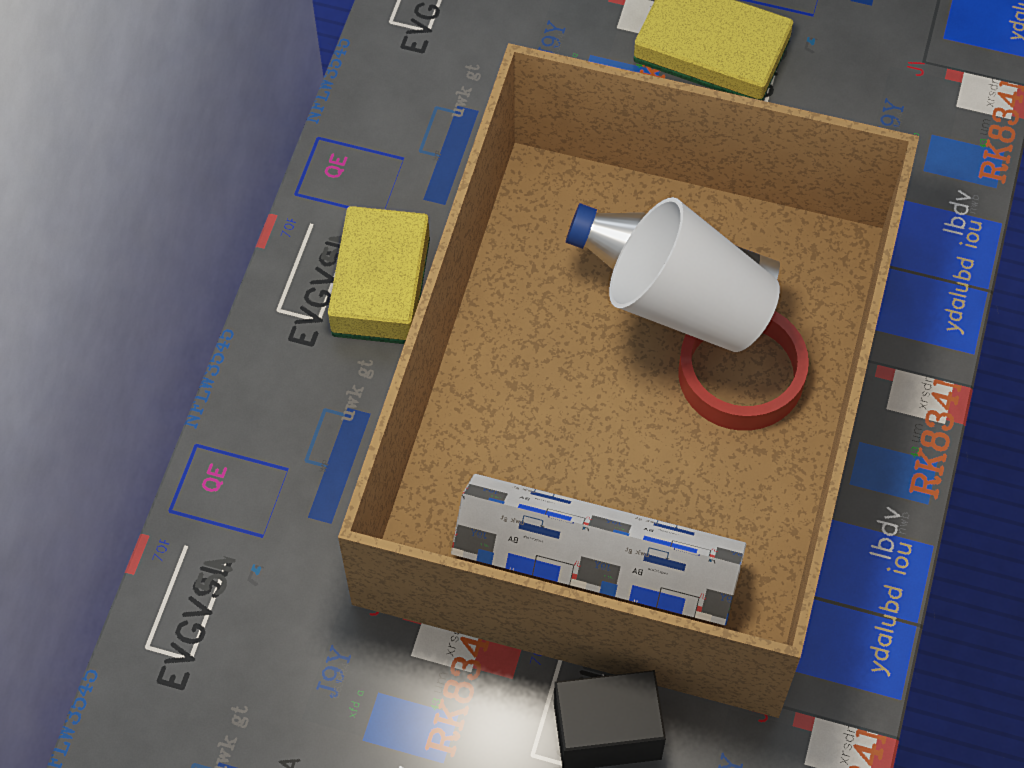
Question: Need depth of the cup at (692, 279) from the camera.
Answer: 1.36 metres

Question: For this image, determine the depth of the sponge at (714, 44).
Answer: 1.60 metres

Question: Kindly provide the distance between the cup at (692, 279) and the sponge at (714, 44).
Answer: 0.31 metres

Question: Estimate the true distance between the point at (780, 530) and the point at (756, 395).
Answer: 0.11 metres

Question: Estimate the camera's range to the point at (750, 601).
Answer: 1.41 metres

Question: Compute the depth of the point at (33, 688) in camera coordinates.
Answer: 1.81 metres

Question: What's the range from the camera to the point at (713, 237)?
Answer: 1.37 metres

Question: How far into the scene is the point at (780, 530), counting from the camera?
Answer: 1.44 metres

